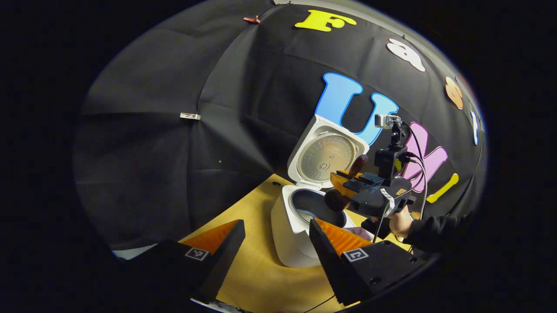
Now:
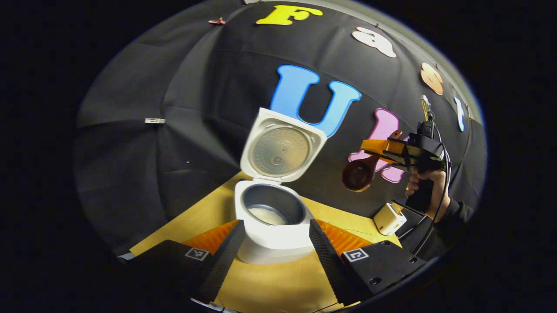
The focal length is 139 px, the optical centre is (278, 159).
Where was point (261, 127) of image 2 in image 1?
[315, 133]
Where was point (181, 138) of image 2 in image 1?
[216, 137]
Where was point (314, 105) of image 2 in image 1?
[356, 115]
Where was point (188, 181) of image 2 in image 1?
[218, 180]
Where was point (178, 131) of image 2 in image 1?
[214, 129]
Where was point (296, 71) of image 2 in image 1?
[341, 80]
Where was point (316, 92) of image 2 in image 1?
[359, 103]
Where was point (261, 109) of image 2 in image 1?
[316, 116]
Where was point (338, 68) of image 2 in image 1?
[378, 79]
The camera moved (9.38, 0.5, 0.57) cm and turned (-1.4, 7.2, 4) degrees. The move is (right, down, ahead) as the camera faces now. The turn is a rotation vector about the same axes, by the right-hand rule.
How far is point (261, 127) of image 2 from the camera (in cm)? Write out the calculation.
In image 1: (315, 133)
Lens distortion: too large to triangulate
Depth by eye: about 36.1 cm
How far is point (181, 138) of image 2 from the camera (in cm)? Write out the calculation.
In image 1: (216, 137)
Lens distortion: too large to triangulate
Depth by eye: about 53.5 cm
